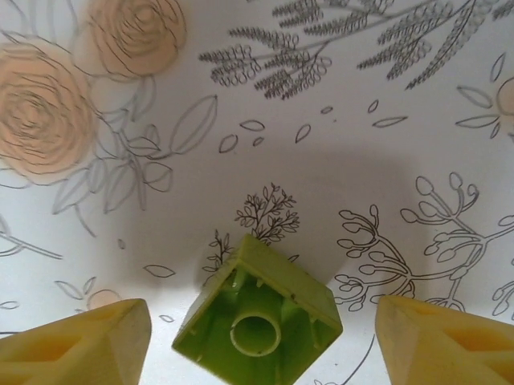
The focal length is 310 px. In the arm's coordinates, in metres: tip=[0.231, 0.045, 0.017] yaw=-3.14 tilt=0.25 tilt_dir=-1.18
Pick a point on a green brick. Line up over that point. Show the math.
Green brick: pixel (257, 317)
Going straight down, the gripper lands at: (263, 311)
Gap right in the picture ≈ -0.002 m
Gap up in the picture ≈ 0.002 m
Picture right, in the arm's axes = (cos(yaw), sin(yaw)) = (cos(-3.14), sin(-3.14)) = (-1.000, -0.002)
Picture up, in the arm's axes = (-sin(yaw), cos(yaw)) = (0.002, -1.000)
Move = gap right × picture right + gap up × picture up = -0.002 × (-1.000, -0.002) + 0.002 × (0.002, -1.000) = (0.002, -0.002) m
Goal = tip + move = (0.231, 0.045) + (0.002, -0.002) = (0.233, 0.043) m
Distance to move = √(0.002² + (-0.002)²) = 0.003 m
Already lined up (within 0.02 m)? 0.003 < 0.02, so yes
